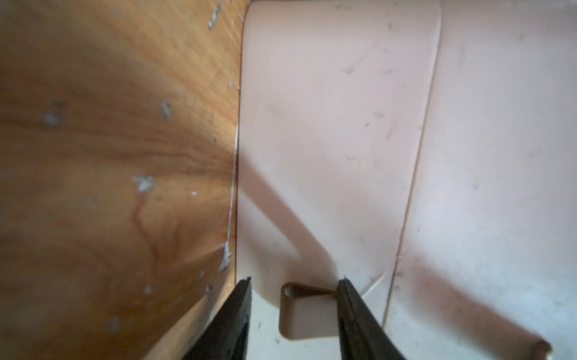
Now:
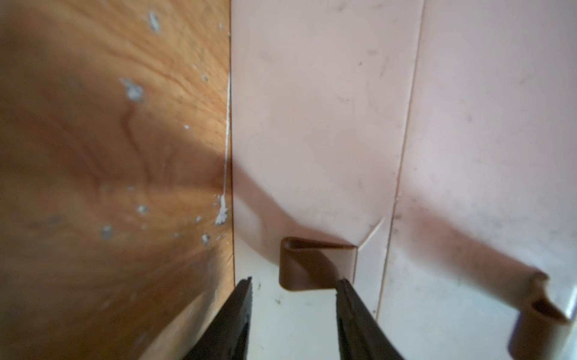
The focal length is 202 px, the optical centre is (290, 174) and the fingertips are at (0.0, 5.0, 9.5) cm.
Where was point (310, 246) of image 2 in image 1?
[310, 292]
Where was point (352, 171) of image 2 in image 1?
[355, 228]
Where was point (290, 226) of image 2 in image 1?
[292, 271]
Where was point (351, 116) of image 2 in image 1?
[356, 177]
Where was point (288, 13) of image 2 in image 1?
[298, 72]
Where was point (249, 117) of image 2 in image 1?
[256, 169]
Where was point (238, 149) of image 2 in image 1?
[243, 198]
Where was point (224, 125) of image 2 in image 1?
[231, 175]
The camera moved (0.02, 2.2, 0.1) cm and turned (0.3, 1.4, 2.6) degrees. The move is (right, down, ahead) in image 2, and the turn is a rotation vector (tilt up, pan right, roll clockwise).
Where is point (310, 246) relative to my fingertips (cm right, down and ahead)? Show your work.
In image 1: (310, 292)
Lens distortion: small
With the camera's turn undone = (310, 292) rotated by (-0.3, -1.4, -2.6) degrees = (310, 292)
Shift in y = 292 - 246 = 46 px
Pixels from centre = 292 - 174 = 118 px
Depth = (focal length * move down - pixels from centre * move ahead) / shift = (202 * 2.2 - 118 * 0.1) / 46 = (444.4 - 11.8) / 46 = 432.6 / 46 = 9.4 cm
Right of the camera ~ 0.9 cm
Down from the camera ~ 3.1 cm
From the fingertips = (right, down, depth) - fingertips = (0.9, 3.1, 9.4) - (0.0, 5.0, 9.5) = (0.9, -1.9, -0.1) cm
Would closing now pinch that exact spot? maybe
